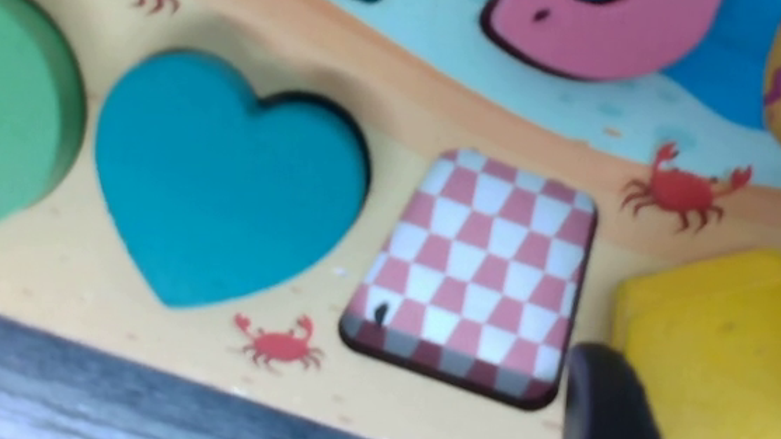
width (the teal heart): 3 cm
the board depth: 9 cm
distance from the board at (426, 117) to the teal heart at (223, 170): 2 cm
